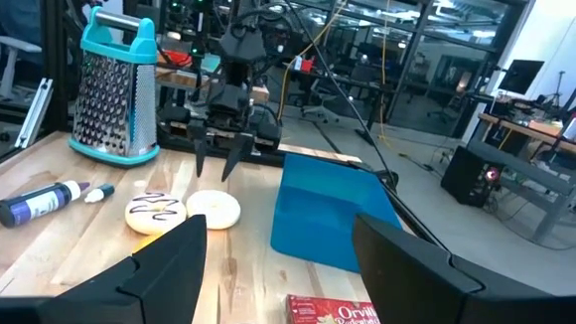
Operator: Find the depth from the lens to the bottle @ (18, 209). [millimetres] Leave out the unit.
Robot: 380
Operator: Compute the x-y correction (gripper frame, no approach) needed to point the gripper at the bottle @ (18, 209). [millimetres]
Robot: 294 to the left, 115 down
